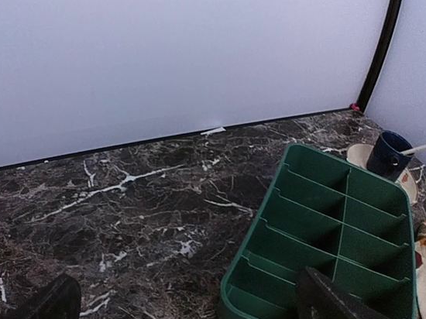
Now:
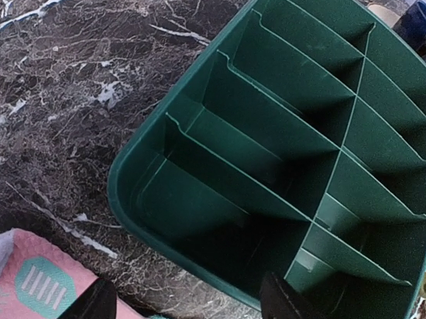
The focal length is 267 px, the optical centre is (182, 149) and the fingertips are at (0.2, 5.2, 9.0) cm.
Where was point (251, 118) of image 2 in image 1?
[282, 252]
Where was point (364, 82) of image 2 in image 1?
[347, 211]
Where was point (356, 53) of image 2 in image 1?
[339, 195]
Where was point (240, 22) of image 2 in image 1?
[269, 198]
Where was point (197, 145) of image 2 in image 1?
[257, 270]
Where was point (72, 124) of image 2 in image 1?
[165, 268]
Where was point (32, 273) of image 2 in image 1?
out of view
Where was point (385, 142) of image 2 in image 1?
[369, 244]
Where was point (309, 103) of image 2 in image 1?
[314, 235]
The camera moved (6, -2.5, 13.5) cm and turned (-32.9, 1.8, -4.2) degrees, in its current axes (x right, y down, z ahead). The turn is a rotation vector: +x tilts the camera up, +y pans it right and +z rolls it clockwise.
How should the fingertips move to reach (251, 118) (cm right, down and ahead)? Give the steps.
Match in image 1: (282, 252)
Lens distortion: too large to triangulate
Depth ≈ 20.9 cm
Right of the camera = (x − centre x) × depth ÷ focal length = (251 − 182) × 20.9 ÷ 267 = 5.4 cm
Down from the camera = (y − centre y) × depth ÷ focal length = (118 − 149) × 20.9 ÷ 267 = -2.4 cm
From the fingertips = (right, down, depth) − fingertips = (5.4, -2.4, 20.9) − (0.2, 5.2, 9.0) = (5.2, -7.6, 11.9) cm
Between the fingers? no
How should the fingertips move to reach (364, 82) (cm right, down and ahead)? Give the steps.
Match in image 1: (347, 211)
Lens distortion: too large to triangulate
Depth ≈ 22.3 cm
Right of the camera ≈ 18.6 cm
Down from the camera ≈ -6.8 cm
From the fingertips = (right, down, depth) − fingertips = (18.6, -6.8, 22.3) − (0.2, 5.2, 9.0) = (18.4, -12.0, 13.3) cm
Between the fingers? no
